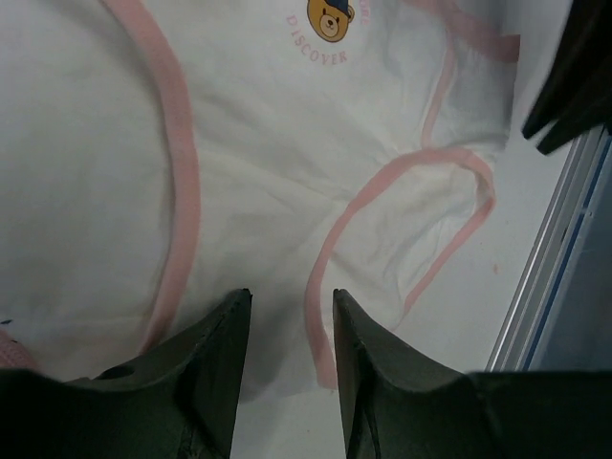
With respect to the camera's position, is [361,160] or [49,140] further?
[361,160]

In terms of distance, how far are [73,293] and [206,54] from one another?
89mm

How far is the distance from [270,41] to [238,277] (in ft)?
0.298

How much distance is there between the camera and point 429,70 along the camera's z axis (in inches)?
7.80

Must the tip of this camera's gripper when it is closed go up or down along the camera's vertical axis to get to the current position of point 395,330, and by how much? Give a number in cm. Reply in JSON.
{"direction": "down", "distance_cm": 3.2}

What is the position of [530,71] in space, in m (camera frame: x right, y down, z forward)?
(0.156, -0.116, 0.264)

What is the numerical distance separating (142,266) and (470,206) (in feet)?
0.669

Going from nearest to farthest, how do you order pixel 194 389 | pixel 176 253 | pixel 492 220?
pixel 194 389 < pixel 176 253 < pixel 492 220

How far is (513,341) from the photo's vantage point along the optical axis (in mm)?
313

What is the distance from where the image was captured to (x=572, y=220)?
0.353 meters

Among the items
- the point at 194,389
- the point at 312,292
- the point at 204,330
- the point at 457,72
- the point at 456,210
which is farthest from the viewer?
the point at 456,210

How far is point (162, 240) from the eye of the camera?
0.417ft

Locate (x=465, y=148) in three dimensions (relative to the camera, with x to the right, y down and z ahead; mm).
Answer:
(95, -52, 230)

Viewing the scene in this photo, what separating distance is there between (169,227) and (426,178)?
14.4 cm

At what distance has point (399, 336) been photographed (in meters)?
0.219

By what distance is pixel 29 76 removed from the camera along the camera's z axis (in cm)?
9.9

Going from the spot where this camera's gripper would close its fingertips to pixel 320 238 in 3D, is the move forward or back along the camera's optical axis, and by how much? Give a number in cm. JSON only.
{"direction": "forward", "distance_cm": 2.2}

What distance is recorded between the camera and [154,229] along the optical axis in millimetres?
125

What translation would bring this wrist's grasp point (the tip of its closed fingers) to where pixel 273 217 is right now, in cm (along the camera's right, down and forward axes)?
(-0.8, -3.1, 0.4)

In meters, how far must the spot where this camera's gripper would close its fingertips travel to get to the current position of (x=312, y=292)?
0.026

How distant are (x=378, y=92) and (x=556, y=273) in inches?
11.08

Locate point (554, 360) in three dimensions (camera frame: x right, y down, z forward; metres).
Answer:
(0.245, 0.129, 0.374)

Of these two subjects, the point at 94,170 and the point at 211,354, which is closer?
the point at 211,354

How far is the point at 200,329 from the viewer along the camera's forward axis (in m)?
0.099

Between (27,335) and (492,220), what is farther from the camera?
(492,220)

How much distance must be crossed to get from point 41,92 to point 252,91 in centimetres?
6.5

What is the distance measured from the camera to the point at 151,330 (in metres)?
0.129
